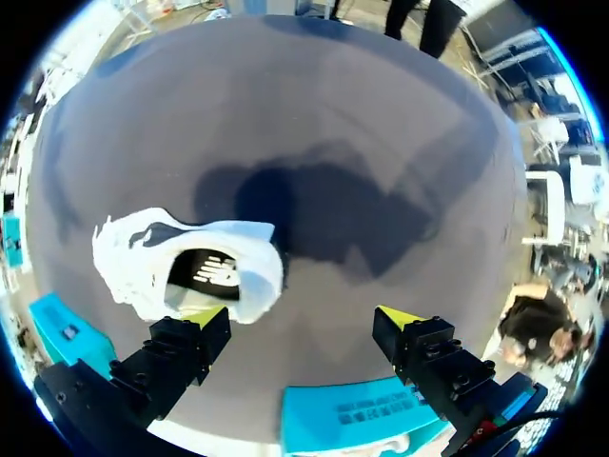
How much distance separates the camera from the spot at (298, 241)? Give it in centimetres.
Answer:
24.4 cm
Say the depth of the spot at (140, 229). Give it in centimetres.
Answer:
17.4 cm
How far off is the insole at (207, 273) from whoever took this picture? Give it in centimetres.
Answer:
19.9 cm
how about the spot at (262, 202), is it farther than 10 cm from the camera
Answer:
yes
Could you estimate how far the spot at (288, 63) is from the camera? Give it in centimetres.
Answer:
20.7 cm
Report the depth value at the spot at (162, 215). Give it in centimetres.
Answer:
21.8 cm
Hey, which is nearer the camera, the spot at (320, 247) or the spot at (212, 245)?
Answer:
the spot at (212, 245)
